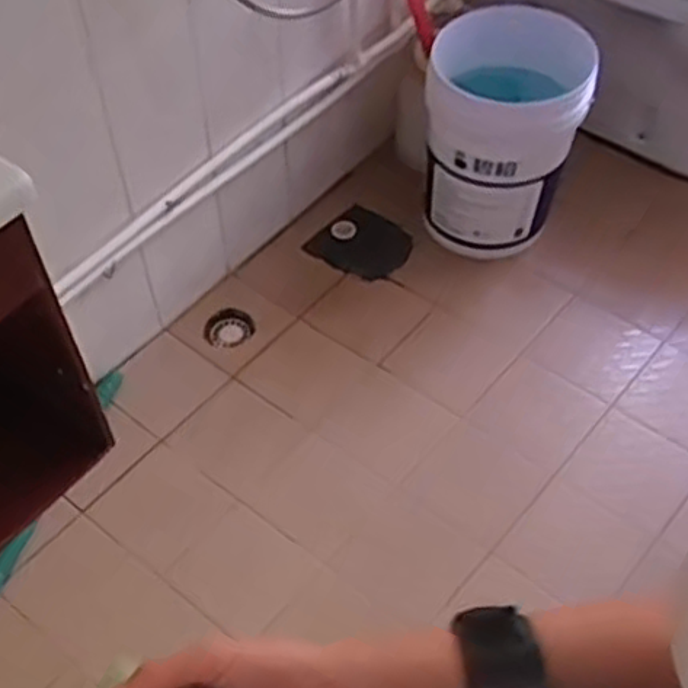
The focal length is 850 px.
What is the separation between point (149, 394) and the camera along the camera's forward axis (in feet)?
5.400

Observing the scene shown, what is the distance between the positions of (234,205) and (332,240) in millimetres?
268

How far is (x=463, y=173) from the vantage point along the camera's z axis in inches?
69.74

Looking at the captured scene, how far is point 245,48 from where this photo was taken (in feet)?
4.933

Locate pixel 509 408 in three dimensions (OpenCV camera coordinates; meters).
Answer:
(0.327, 0.133, 1.724)

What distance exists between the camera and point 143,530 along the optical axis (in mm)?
1474

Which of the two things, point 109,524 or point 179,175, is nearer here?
point 109,524

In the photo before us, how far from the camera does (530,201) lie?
1.839 m

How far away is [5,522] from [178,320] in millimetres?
718

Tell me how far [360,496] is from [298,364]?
327 millimetres

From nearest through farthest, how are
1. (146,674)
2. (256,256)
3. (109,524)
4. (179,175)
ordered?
(146,674) → (109,524) → (179,175) → (256,256)

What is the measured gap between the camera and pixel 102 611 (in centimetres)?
139.2

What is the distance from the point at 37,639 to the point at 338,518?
57.1 centimetres

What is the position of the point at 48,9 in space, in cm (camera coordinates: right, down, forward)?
(-41.3, -45.6, 124.7)

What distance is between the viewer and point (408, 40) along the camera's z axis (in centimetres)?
187.0

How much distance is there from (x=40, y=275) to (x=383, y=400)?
3.275 ft

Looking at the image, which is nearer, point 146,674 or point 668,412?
point 146,674

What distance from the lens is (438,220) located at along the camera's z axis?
189.7 cm

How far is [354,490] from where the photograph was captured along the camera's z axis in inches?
62.51

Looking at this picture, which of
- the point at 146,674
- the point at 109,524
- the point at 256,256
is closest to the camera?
the point at 146,674

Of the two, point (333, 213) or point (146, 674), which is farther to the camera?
point (333, 213)

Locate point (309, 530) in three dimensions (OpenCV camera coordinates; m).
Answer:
(-0.064, 0.338, 1.512)

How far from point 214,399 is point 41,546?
1.444 feet
